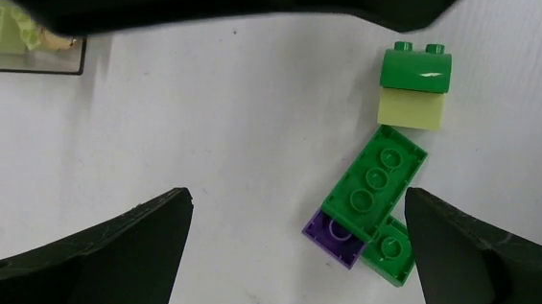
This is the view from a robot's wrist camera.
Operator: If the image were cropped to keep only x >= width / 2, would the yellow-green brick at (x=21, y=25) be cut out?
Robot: yes
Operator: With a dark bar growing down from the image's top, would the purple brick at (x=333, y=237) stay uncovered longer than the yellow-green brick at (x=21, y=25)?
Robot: yes
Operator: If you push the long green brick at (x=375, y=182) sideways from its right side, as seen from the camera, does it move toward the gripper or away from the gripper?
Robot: toward the gripper
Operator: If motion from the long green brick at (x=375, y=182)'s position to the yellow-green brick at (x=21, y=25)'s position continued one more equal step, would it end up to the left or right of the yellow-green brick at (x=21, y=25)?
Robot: left
